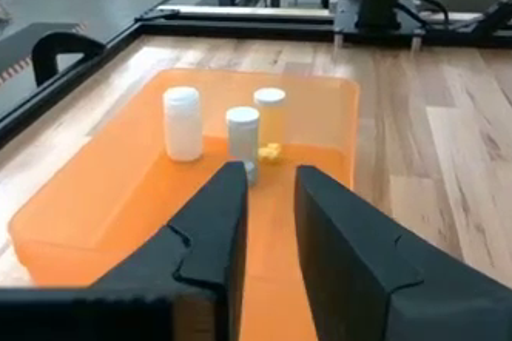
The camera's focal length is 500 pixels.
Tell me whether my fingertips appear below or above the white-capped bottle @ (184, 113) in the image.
below
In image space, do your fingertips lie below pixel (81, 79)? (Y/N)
Y
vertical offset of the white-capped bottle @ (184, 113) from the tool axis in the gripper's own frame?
down: 9.9 cm
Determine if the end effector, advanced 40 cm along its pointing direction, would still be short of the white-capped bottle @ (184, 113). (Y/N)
N
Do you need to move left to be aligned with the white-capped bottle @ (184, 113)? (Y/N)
Y
